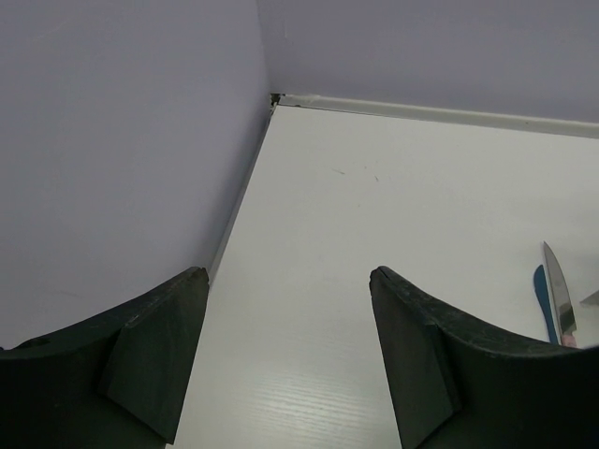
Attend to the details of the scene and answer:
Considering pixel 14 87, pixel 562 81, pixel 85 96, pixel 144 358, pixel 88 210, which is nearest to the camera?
pixel 144 358

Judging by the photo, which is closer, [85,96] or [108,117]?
[85,96]

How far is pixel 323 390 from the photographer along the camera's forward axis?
37.9 cm

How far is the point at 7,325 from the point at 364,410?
0.310 m

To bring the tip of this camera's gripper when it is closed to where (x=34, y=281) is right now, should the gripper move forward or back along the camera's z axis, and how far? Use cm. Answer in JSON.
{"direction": "forward", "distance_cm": 8.9}

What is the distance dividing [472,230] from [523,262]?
0.231 feet

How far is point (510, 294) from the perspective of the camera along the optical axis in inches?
16.79

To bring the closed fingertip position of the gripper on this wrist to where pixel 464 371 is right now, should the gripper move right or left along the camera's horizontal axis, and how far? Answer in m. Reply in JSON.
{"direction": "right", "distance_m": 0.034}

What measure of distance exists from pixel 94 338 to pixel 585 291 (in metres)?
0.515

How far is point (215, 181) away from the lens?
500mm

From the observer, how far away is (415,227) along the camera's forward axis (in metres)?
0.482

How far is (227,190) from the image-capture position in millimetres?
538

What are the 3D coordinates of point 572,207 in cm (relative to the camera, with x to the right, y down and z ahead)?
(36.4, -3.0, 48.8)

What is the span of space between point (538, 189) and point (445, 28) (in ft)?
0.860

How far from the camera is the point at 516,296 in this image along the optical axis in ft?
1.391

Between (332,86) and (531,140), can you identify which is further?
(332,86)

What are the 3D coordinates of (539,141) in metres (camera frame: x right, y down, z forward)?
(0.364, -0.135, 0.556)

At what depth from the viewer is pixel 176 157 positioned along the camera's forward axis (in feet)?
1.278

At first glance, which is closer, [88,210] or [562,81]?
[88,210]

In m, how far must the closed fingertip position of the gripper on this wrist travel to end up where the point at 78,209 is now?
0.198

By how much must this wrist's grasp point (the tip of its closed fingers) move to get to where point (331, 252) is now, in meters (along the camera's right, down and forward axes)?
(0.044, 0.012, 0.318)

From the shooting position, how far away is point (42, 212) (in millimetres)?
236

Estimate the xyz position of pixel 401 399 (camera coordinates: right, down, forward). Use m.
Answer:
(0.028, 0.048, 0.102)

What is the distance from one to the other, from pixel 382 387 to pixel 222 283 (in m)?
0.218

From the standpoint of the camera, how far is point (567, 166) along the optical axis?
0.527 metres

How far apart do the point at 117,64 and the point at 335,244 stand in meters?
0.306

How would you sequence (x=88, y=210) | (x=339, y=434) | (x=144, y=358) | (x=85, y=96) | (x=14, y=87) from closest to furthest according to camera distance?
(x=144, y=358) < (x=14, y=87) < (x=85, y=96) < (x=88, y=210) < (x=339, y=434)
